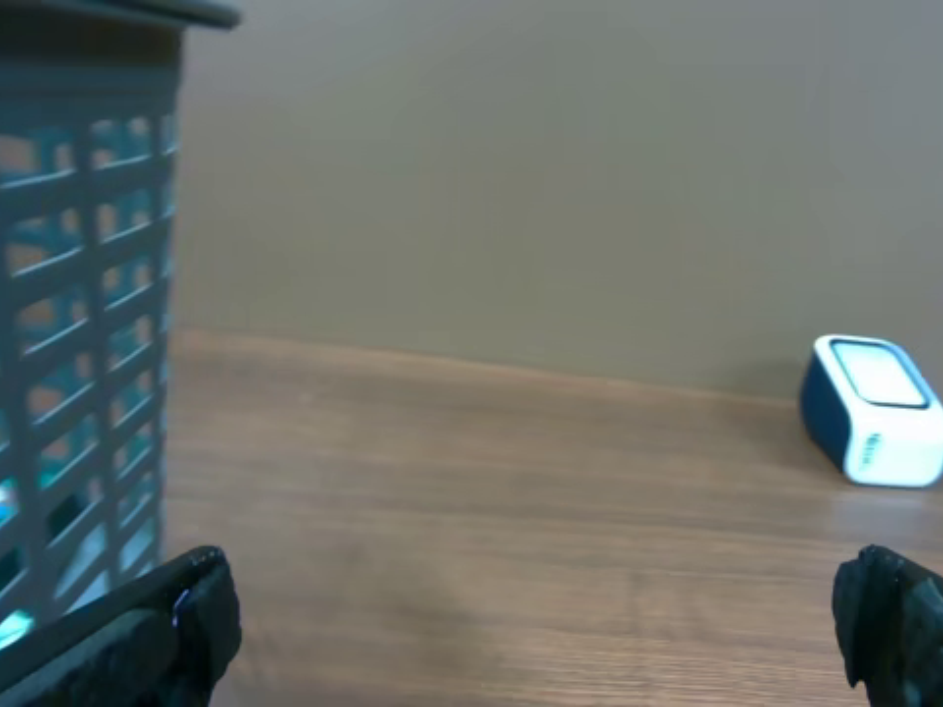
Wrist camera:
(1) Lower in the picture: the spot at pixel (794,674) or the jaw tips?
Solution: the spot at pixel (794,674)
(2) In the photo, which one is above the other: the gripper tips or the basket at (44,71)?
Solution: the basket at (44,71)
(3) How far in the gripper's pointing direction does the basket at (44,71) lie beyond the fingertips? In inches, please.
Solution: approximately 3.5 inches
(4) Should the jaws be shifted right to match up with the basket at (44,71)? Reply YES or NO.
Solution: NO
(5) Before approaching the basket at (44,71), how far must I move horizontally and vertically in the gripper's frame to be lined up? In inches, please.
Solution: left by 4.5 inches, up by 2.6 inches
